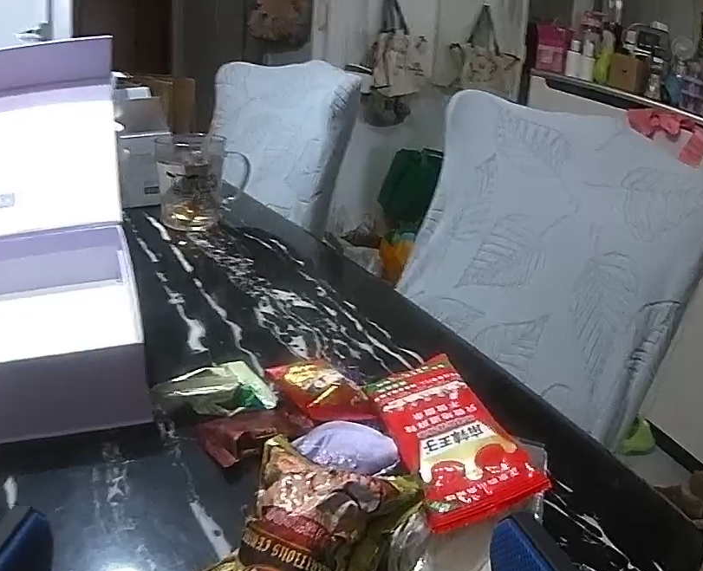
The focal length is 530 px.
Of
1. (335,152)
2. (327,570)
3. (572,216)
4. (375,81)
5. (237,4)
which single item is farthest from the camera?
(237,4)

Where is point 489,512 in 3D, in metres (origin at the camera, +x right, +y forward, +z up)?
(0.063, 0.212, -0.096)

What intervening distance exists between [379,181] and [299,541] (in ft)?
7.63

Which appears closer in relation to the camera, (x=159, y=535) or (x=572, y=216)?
(x=159, y=535)

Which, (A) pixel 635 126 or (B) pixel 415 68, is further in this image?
(B) pixel 415 68

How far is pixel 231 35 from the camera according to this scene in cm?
313.2

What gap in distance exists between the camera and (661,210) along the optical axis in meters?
0.55

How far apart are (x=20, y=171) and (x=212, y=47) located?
329.4 cm

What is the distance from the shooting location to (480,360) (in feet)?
1.39

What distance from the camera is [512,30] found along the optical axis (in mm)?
2494

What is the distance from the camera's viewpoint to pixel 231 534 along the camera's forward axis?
23.8 cm

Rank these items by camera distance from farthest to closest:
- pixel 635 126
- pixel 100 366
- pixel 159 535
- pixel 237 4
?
1. pixel 237 4
2. pixel 635 126
3. pixel 100 366
4. pixel 159 535

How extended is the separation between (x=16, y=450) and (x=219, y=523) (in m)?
0.14

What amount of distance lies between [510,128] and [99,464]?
66.7 cm

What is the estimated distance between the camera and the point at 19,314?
1.280 feet

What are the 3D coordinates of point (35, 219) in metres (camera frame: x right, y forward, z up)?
(-0.285, 0.424, 0.069)

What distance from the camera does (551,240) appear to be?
644 millimetres

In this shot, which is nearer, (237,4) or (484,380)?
(484,380)

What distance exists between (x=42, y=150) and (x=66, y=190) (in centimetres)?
6.4

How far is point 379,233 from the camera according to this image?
2.45 m

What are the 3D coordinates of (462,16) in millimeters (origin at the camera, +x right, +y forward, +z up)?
(584, 2356, 1331)

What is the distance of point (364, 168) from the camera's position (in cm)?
237.2

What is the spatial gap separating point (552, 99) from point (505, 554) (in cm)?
184.8
